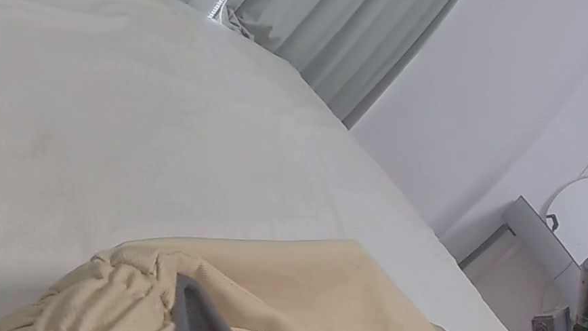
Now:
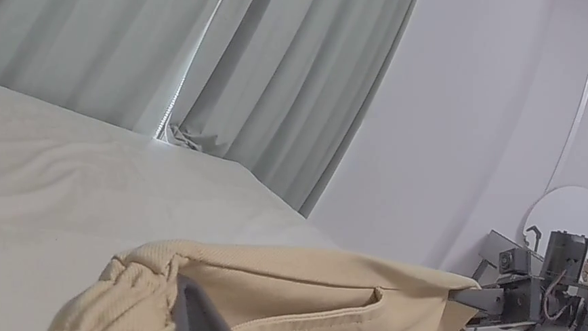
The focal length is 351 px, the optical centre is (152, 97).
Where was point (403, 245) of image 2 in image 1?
[431, 186]
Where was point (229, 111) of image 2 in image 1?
[288, 4]
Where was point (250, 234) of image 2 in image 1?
[298, 119]
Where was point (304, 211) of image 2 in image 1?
[347, 122]
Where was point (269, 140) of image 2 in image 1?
[323, 44]
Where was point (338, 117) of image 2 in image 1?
[396, 40]
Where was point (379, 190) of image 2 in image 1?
[420, 124]
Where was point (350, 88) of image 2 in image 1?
[414, 12]
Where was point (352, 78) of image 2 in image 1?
[418, 2]
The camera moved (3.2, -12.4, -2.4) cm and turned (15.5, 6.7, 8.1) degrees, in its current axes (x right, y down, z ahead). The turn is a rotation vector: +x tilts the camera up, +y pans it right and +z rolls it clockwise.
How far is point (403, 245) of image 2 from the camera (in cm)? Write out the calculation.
Same point in image 1: (431, 186)
Lens distortion: too large to triangulate
Estimated depth ≈ 171.7 cm
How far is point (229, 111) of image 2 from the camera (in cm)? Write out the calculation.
Same point in image 1: (288, 4)
Lens distortion: too large to triangulate
Estimated depth ≈ 155.3 cm
